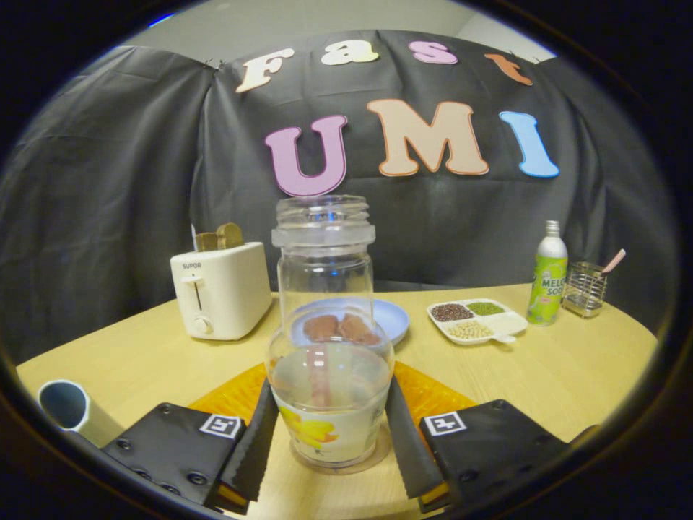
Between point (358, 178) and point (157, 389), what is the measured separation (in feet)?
2.434

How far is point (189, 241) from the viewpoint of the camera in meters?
0.841

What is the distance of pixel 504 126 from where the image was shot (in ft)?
1.696

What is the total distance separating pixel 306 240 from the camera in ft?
0.278

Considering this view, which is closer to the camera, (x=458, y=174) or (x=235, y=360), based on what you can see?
(x=235, y=360)

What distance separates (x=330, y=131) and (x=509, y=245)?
2.278 feet

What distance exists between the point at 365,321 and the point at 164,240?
939 mm

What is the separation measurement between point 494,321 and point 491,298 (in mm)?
139

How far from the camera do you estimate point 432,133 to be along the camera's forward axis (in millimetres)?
592

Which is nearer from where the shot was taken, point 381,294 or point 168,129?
point 381,294

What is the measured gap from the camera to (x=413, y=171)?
0.633m

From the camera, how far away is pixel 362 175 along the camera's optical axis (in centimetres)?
67.9

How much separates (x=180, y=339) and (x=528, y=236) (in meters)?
0.916

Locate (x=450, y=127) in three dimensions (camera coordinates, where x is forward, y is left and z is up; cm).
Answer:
(57.1, -32.8, 47.3)

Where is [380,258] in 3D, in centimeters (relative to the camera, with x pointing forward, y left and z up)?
(70.6, -10.3, 0.7)

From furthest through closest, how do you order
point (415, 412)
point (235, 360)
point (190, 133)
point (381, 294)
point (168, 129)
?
point (190, 133)
point (168, 129)
point (381, 294)
point (235, 360)
point (415, 412)

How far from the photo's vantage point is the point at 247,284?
0.393 meters

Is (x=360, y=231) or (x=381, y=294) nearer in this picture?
(x=360, y=231)

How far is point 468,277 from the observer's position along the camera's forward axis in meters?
0.638

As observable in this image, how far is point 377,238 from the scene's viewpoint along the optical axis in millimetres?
698

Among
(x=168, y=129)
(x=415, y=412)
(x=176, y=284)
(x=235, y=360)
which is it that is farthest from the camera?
(x=168, y=129)

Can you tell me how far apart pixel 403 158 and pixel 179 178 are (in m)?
0.874

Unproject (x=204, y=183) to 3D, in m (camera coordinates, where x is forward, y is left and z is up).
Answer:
(0.865, 0.622, 0.397)
